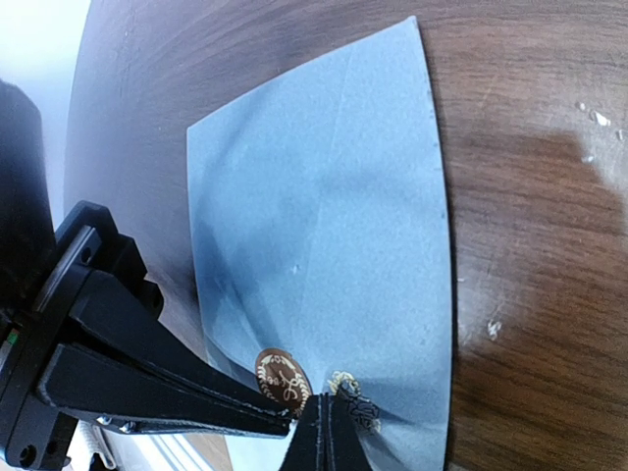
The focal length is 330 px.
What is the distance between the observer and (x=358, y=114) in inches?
3.26

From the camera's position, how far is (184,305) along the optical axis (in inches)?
6.09

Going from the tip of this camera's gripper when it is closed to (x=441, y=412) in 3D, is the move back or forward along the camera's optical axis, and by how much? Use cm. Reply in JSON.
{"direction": "back", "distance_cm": 1.9}

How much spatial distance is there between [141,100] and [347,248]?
0.590ft

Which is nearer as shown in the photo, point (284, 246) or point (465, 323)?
point (465, 323)

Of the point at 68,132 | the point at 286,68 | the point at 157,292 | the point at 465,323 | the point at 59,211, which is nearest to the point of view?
the point at 465,323

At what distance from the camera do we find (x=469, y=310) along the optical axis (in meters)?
0.069

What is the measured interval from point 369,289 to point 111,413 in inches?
3.18

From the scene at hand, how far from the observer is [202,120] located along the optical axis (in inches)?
5.21

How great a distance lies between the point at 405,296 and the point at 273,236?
4.8cm

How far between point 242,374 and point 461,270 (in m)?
0.098

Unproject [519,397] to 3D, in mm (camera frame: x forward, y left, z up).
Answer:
(60, -46, -38)

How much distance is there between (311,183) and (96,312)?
7.6 centimetres

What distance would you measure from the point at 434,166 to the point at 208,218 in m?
0.094

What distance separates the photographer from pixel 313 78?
0.091 meters

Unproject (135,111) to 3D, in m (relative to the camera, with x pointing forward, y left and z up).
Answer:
(0.190, 0.123, 0.082)

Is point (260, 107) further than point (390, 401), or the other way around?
point (260, 107)

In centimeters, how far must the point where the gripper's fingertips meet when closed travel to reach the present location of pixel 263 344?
3.4

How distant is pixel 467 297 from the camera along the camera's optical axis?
6.9 cm

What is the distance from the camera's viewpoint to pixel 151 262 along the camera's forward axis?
0.590ft

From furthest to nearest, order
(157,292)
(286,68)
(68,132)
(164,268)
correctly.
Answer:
1. (68,132)
2. (164,268)
3. (157,292)
4. (286,68)

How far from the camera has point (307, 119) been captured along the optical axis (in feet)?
0.309

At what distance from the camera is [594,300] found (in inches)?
1.98

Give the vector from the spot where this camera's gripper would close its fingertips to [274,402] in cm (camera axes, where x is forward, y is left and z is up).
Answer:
(0.7, 1.6, -0.1)

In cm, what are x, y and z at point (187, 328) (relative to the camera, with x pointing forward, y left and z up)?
(15.6, 6.6, -4.8)

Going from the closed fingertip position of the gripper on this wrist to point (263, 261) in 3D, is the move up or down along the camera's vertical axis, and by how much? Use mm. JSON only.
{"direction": "up", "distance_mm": 45}

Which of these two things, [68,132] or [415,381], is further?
[68,132]
